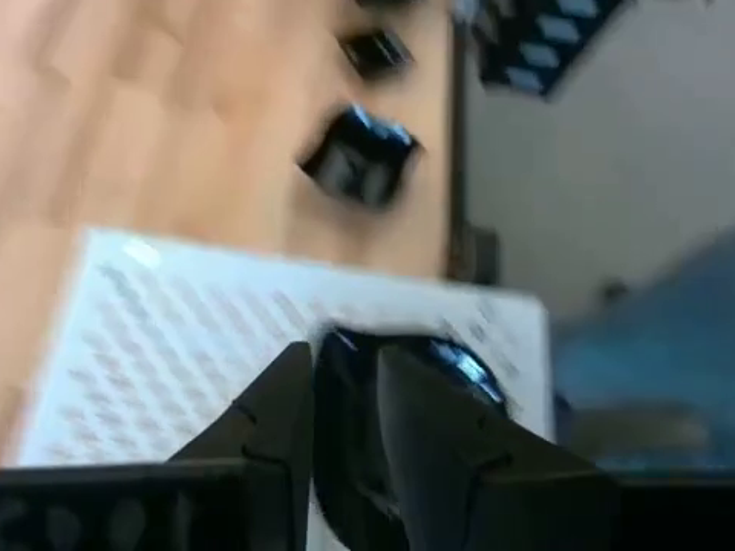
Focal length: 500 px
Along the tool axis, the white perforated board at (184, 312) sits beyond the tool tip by 4 inches.
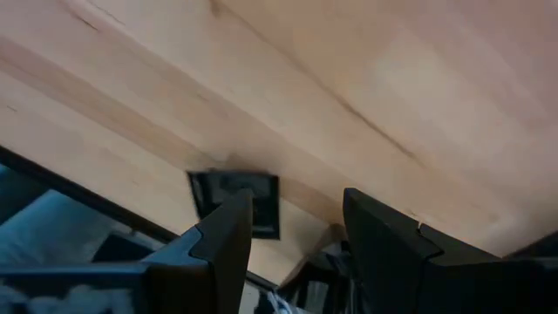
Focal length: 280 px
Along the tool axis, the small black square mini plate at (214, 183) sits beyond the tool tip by 3 inches.
